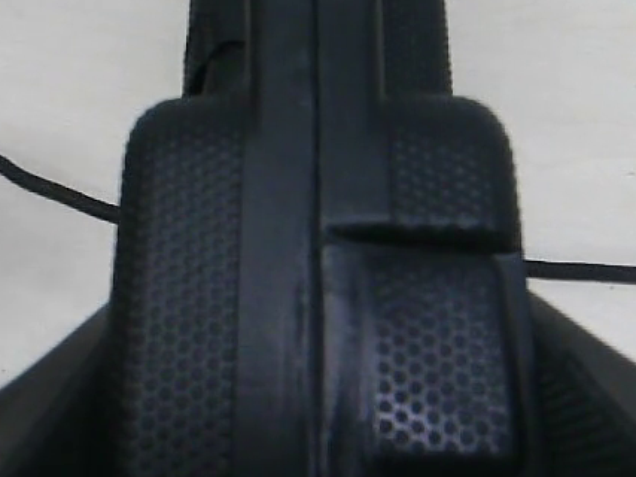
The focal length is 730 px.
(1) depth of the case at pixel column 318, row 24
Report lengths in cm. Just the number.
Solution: 9.8
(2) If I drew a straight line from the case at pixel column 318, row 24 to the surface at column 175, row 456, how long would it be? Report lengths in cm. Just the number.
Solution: 5.8
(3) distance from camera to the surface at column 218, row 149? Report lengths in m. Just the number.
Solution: 0.094
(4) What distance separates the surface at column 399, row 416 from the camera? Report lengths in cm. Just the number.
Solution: 8.6
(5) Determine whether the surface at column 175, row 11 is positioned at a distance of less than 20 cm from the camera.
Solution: nope
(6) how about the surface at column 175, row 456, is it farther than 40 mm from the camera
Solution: yep
